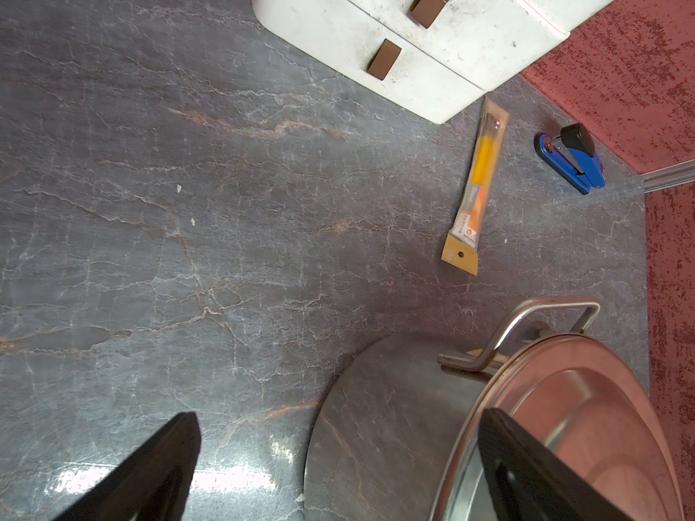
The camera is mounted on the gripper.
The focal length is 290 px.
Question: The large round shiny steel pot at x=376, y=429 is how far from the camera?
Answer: ~21.7 centimeters.

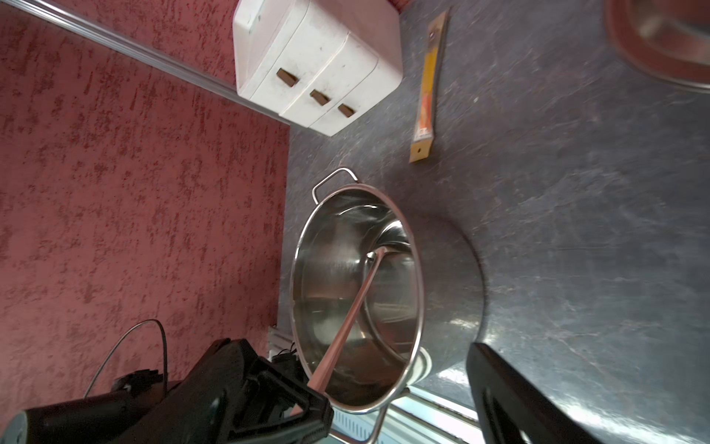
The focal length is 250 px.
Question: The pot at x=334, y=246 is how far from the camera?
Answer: ~46.0 centimeters.

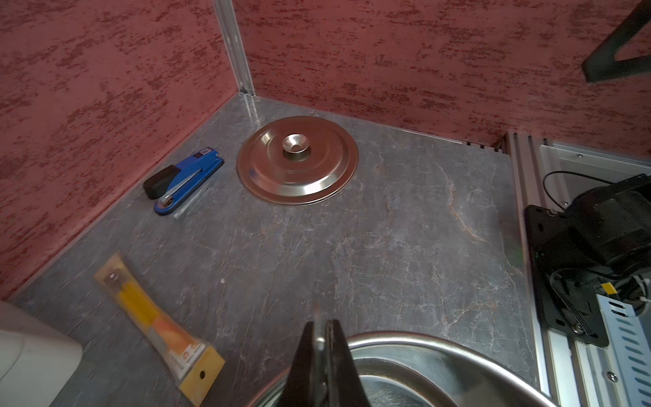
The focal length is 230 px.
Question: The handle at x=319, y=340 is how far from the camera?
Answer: ~8.4 centimeters.

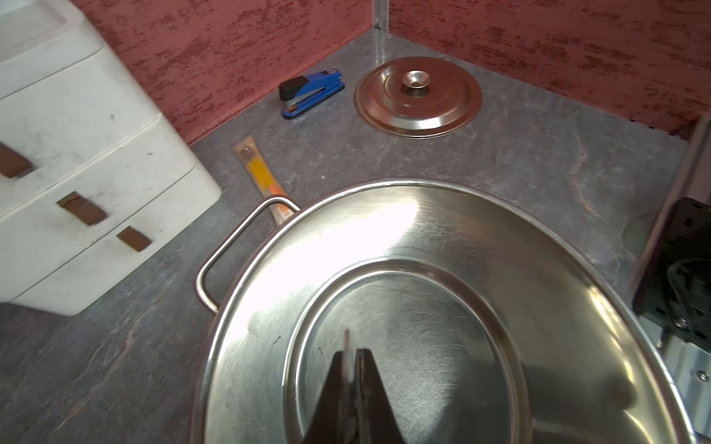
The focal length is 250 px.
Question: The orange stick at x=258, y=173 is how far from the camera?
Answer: ~44.8 centimeters.

